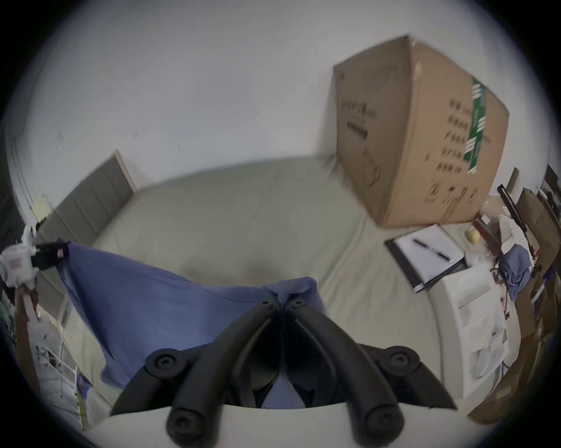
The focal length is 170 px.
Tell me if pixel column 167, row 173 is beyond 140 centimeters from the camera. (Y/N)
N
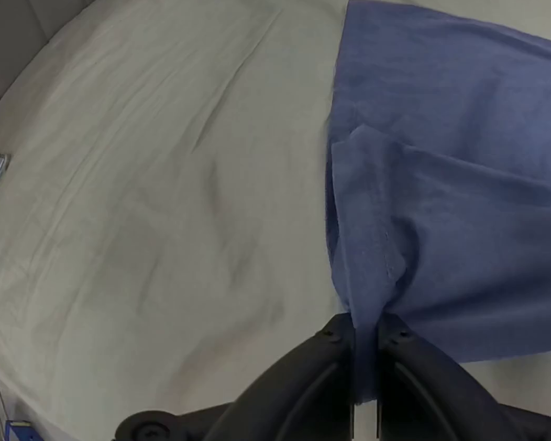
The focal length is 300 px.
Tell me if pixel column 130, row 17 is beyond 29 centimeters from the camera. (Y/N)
Y
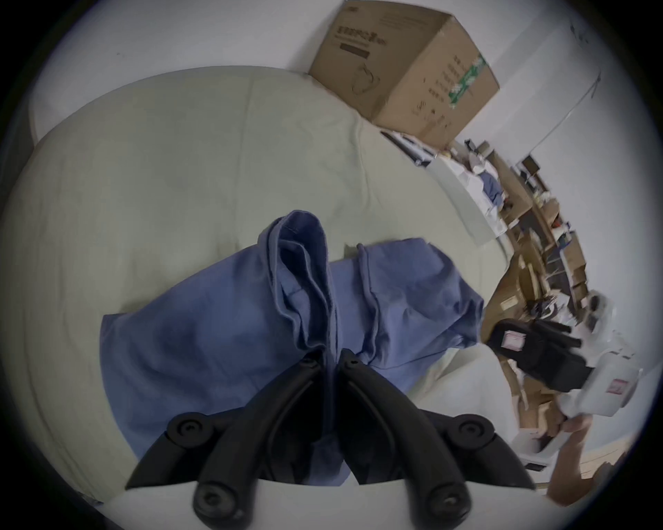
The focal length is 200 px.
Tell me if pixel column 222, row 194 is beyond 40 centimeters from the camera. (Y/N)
N
